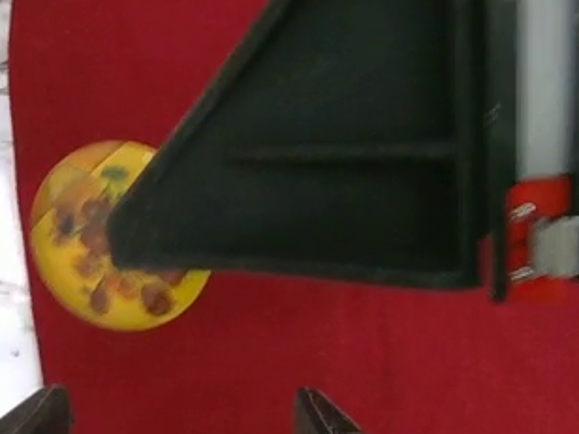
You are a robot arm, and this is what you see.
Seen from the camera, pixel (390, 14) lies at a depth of 13cm.
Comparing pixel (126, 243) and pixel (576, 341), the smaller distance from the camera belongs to pixel (126, 243).
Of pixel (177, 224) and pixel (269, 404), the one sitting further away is pixel (269, 404).
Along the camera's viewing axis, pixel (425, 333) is 31cm out.
